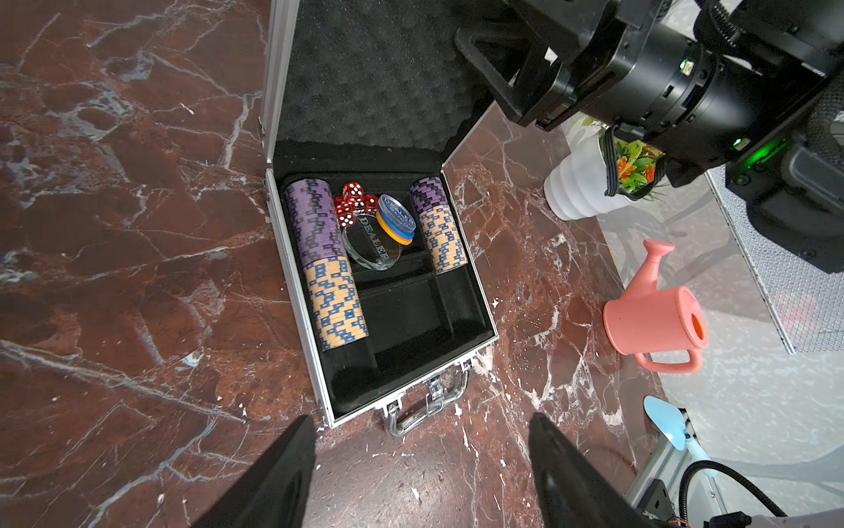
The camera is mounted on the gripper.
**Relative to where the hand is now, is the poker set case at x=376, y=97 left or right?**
Easy: left.

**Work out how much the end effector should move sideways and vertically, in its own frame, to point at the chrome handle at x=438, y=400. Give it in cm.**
The in-plane displacement from the gripper axis to the chrome handle at x=438, y=400 amounts to 1.9 centimetres to the right and 17.6 centimetres down.

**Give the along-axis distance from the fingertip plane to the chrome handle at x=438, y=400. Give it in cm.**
It's 15.6 centimetres.

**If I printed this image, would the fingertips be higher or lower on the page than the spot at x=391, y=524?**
The fingertips are higher in the image.

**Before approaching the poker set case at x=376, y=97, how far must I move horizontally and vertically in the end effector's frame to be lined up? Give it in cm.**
Shift 3.6 centimetres to the left and 9.1 centimetres up.

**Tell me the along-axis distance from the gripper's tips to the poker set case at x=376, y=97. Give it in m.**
Something like 0.217 metres.

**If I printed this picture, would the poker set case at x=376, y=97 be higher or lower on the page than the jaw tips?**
In the picture, the poker set case at x=376, y=97 appears higher than the jaw tips.

